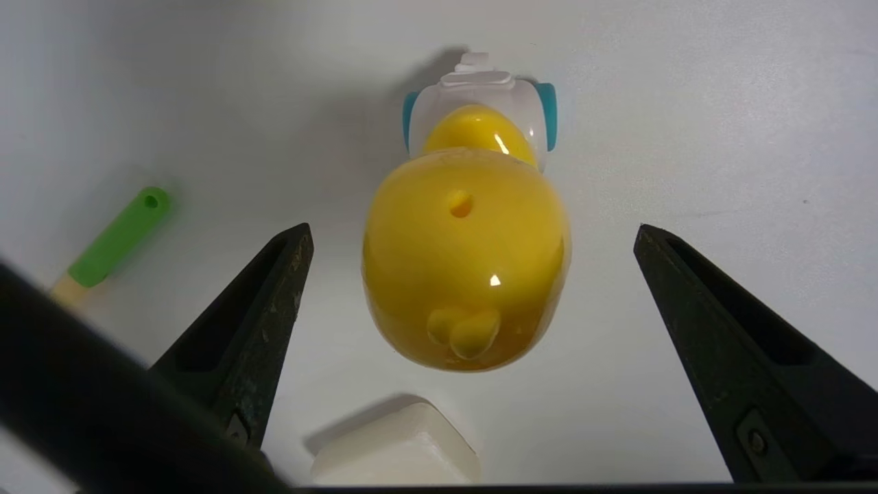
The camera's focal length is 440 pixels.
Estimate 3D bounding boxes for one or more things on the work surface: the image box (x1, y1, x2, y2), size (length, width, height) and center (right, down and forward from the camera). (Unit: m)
- yellow duck toy: [362, 104, 571, 371]; [0.040, 0.040, 0.127]; [0.012, -0.019, 0.131] m
- green handled brush: [50, 187, 170, 307]; [0.104, 0.017, 0.015]; [-0.170, 0.001, 0.229] m

